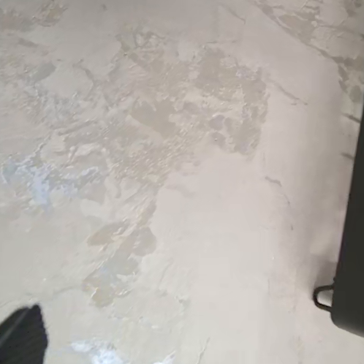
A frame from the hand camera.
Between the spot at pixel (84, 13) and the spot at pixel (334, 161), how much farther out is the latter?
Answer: 66 millimetres
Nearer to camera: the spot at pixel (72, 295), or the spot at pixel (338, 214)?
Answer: The spot at pixel (72, 295)
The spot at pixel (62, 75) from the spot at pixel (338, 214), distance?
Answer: 269 millimetres
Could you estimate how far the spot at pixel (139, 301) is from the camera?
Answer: 325 millimetres
